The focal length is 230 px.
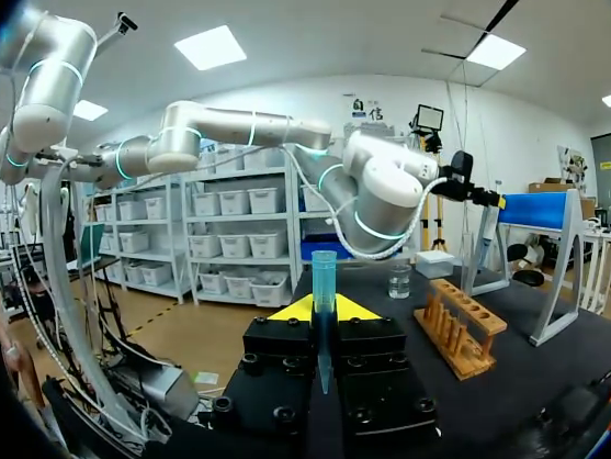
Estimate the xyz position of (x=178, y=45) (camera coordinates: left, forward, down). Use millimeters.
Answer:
(1291, 1434, -1703)

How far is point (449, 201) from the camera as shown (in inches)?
92.67

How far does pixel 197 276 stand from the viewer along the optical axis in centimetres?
249.1

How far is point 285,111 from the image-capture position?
8.223 ft

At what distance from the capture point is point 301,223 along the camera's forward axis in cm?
235.1

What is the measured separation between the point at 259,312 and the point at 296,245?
774mm

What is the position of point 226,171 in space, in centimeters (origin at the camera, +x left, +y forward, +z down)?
(78.2, 213.0, -55.0)

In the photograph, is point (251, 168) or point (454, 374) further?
point (251, 168)

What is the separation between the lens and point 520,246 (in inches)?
52.19

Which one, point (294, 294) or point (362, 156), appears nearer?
point (362, 156)

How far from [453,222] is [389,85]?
1870 millimetres

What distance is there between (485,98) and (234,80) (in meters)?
3.482

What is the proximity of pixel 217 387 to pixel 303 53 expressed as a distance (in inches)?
117.24

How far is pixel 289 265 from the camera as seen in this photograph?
7.941 feet

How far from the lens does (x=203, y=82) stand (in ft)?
7.630

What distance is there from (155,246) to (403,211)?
11.354 feet

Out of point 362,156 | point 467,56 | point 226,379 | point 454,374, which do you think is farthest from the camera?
point 467,56

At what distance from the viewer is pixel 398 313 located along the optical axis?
493 millimetres

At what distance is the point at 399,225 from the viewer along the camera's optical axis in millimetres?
378

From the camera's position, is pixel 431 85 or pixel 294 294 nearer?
pixel 294 294

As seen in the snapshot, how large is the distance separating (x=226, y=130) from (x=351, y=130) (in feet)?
7.210

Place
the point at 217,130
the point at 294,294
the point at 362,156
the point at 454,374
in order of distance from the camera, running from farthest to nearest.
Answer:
the point at 294,294, the point at 217,130, the point at 362,156, the point at 454,374

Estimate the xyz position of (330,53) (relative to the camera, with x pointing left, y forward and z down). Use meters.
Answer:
(-0.229, 1.940, -1.872)
